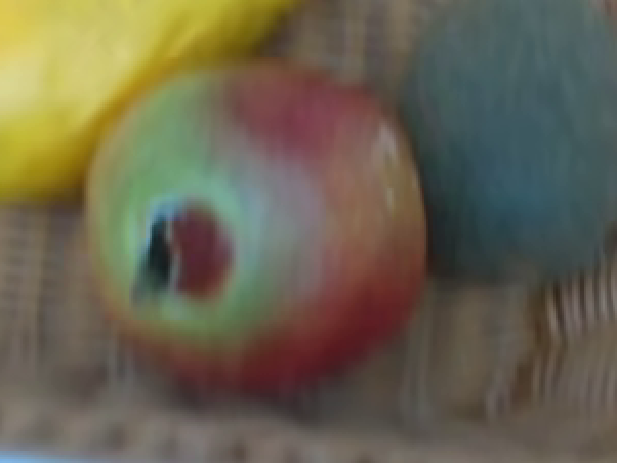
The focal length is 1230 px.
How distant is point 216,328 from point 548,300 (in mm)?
111

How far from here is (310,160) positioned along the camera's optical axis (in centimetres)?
25.1

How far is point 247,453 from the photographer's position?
0.822 feet

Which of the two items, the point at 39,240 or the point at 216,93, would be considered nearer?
the point at 216,93

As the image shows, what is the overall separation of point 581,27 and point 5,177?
14.1cm

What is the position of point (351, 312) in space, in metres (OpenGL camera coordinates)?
(0.009, -0.017, -0.255)

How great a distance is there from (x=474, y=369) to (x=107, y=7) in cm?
13.2

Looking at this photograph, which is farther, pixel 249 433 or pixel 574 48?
pixel 574 48

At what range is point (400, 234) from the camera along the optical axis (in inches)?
10.28

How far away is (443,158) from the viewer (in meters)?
0.294

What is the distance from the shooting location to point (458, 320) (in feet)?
1.088

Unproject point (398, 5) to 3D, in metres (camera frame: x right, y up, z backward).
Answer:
(0.024, 0.061, -0.343)

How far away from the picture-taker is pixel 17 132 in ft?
0.920

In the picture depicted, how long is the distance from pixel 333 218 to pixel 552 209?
0.064 metres

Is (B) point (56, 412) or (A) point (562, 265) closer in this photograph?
(B) point (56, 412)

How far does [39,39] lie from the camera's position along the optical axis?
0.280m

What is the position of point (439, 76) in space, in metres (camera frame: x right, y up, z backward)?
(0.031, 0.037, -0.301)

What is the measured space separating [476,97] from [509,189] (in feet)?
0.076

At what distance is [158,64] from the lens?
285mm

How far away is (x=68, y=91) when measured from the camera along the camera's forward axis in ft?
0.918

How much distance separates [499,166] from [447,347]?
0.060 metres
